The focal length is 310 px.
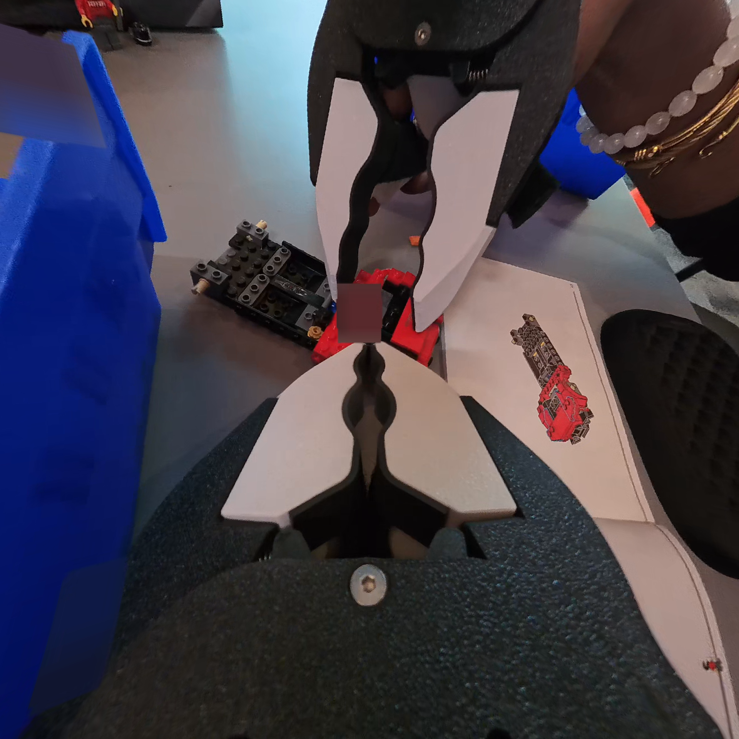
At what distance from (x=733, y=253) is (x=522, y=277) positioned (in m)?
0.160

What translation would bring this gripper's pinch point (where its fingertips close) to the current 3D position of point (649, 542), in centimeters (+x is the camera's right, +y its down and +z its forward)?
(14.7, 10.0, 1.8)

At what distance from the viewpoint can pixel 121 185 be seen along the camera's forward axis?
0.303 feet

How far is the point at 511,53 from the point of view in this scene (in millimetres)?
100

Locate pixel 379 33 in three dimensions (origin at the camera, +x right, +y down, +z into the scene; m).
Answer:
(0.004, -0.120, 0.111)

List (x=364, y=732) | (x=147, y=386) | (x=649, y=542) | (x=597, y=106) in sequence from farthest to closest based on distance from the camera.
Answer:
(x=597, y=106), (x=649, y=542), (x=147, y=386), (x=364, y=732)

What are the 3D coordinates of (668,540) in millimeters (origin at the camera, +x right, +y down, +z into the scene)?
(159, 91, 165)

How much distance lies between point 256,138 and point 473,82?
0.623 ft

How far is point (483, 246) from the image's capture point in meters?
0.125

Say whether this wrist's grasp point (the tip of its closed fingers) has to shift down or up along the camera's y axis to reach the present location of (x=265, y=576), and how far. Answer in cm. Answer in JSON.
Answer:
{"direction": "down", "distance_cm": 4.3}

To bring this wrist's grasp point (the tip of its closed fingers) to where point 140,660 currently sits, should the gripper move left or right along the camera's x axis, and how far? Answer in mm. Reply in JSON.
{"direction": "left", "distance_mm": 31}

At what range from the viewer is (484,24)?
0.098 m

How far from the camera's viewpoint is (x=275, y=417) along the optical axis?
8.9cm

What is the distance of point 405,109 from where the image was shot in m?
0.141

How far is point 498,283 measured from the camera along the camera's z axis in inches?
9.24

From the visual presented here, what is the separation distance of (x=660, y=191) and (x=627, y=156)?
0.158 feet

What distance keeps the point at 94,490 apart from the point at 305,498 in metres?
0.057

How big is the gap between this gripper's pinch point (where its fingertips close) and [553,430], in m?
0.130

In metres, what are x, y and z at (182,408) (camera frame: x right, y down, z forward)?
(-0.086, 0.018, 0.142)

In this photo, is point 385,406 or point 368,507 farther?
point 368,507

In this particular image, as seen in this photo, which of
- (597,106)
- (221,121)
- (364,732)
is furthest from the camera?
(221,121)

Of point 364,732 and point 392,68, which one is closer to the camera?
point 364,732

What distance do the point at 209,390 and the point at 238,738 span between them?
0.431 feet

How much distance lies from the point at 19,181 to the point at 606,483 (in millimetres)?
255

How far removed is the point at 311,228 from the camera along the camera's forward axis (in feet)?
0.691

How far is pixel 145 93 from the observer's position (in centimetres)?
22.4

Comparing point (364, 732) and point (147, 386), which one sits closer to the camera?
point (364, 732)
